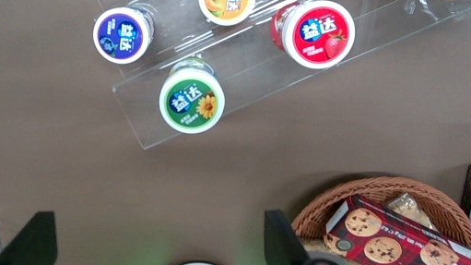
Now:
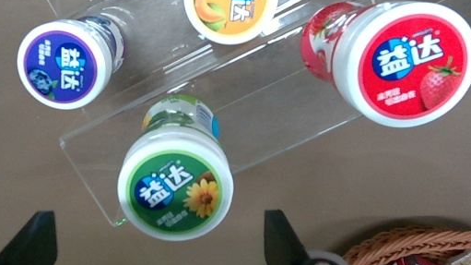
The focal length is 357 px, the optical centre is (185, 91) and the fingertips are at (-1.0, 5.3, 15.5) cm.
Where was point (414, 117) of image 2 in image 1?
[322, 62]
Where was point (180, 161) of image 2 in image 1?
[195, 84]
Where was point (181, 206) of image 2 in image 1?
[194, 111]
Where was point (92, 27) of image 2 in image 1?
[139, 12]
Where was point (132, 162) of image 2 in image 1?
[168, 84]
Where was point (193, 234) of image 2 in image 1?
[200, 128]
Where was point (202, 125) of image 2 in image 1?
[207, 72]
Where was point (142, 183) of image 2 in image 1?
[173, 96]
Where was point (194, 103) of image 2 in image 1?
[202, 62]
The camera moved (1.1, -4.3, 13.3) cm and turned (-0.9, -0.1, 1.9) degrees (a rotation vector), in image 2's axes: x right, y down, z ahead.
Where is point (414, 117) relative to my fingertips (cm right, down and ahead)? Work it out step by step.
Same point in image 1: (322, 62)
Lens distortion: small
With the camera's turn undone = (322, 62) rotated by (0.9, 0.1, -1.9) degrees = (322, 52)
Parallax in x = 322 − 414 = -92 px
Pixels from centre = 322 − 185 = 137 px
Depth = (focal length × move right − pixels from centre × move ahead) / parallax = (357 × 1.1 − 137 × 13.3) / (-92) = (392.7 − 1822.1) / (-92) = -1429.4 / (-92) = 15.5 cm
Right of the camera ≈ 10.1 cm
Down from the camera ≈ 1.1 cm
From the fingertips = (right, down, depth) − fingertips = (10.1, 1.1, 15.5) − (-1.0, 5.3, 15.5) = (11.1, -4.2, 0.0) cm
Is that point where the fingertips would close? no
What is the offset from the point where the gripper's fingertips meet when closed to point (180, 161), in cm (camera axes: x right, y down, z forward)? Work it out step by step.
Same point in image 1: (195, 84)
Lens distortion: small
With the camera's turn undone = (195, 84) rotated by (0.9, 0.1, -1.9) degrees = (195, 78)
Parallax in y = 78 − 161 = -83 px
Pixels from centre = 78 − 91 = -13 px
Depth = (focal length × move down − pixels from centre × move ahead) / parallax = (357 × (-4.3) − (-13) × 13.3) / (-83) = (-1535.1 − (-172.9)) / (-83) = -1362.2 / (-83) = 16.4 cm
Right of the camera = (x − centre x) × depth / focal length = (180 − 185) × 16.4 / 357 = -0.2 cm
Down from the camera = (y − centre y) × depth / focal length = (161 − 91) × 16.4 / 357 = 3.2 cm
From the fingertips = (right, down, depth) − fingertips = (-0.2, 3.2, 16.4) − (-1.0, 5.3, 15.5) = (0.8, -2.1, 0.9) cm
Is that point where the fingertips would close? no
